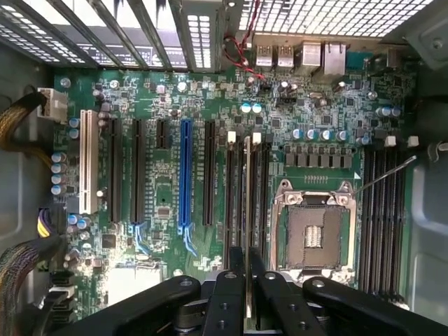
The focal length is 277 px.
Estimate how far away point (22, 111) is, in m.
0.173
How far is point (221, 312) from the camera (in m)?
0.081
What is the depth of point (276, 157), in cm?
24.6
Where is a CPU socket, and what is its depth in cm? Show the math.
Location: (315, 232)
Edges: (272, 224), (355, 228)
Size in the image = √((355 − 272)² + (228 − 224)²) = 83 px
Real size ≈ 7.7 cm
Distance from the camera = focal length × real size / size in the image = 277 × 7.7 / 83 = 25.7 cm
